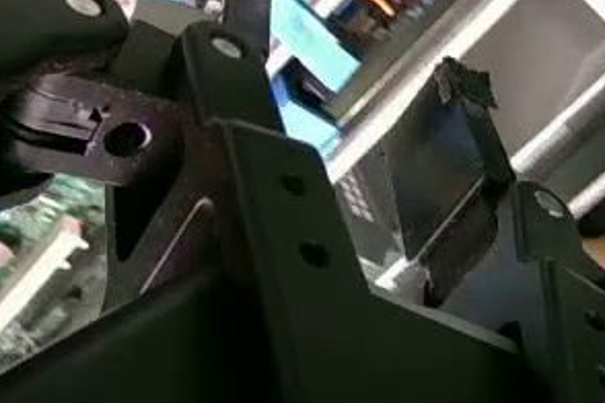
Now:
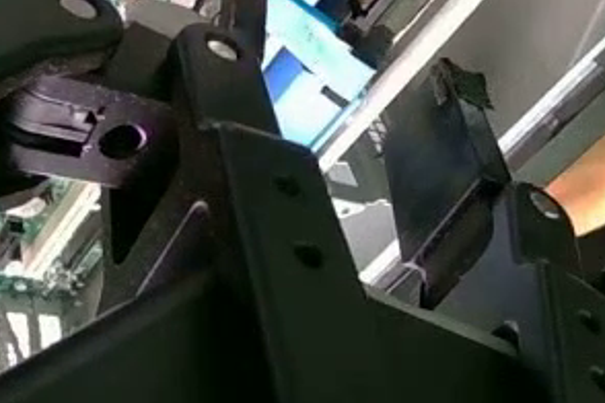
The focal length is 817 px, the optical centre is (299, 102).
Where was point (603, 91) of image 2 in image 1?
[573, 155]
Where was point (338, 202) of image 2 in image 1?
hidden
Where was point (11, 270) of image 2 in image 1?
out of view
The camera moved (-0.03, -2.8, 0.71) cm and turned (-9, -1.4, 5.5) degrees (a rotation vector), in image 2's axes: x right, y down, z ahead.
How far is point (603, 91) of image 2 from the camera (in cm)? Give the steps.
Same point in image 1: (573, 155)
Lens distortion: small
Without the rotation = (573, 155) rotated by (9, 1.4, -5.5) degrees = (594, -1)
Disparity in y = -1 - 91 = -92 px
Pixels from centre = -1 - 102 = -103 px
Depth = (focal length × move down - pixels from centre × move ahead) / disparity = (817 × (-2.8) - (-103) × 0.71) / (-92) = (-2287.6 - (-73.13)) / (-92) = -2214.47 / (-92) = 24.1 cm
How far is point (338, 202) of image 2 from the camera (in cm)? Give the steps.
Same point in image 1: hidden, so can't triangulate
Estimated depth ≈ 26.5 cm
